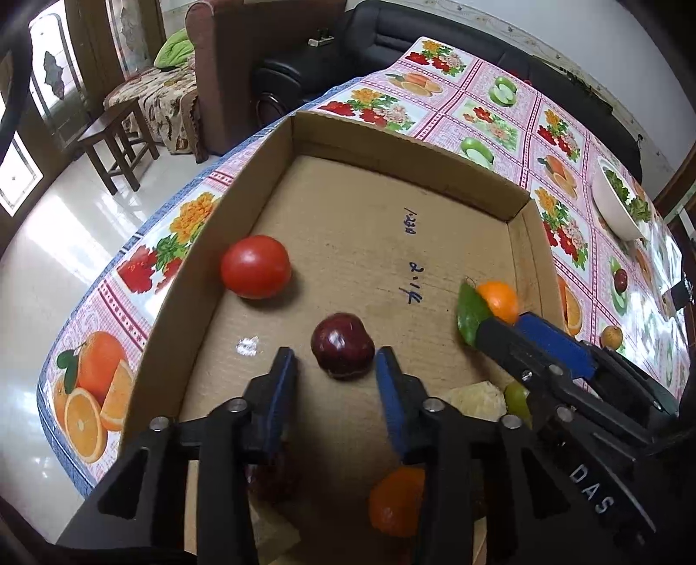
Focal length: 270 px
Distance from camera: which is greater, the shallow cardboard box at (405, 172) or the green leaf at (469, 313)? the shallow cardboard box
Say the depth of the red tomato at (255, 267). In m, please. 0.120 m
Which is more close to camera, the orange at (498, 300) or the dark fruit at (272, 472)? the dark fruit
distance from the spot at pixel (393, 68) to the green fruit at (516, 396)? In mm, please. 451 mm
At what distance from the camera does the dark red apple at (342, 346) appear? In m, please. 0.112 m
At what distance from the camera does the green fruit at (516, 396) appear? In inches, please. 4.7 in
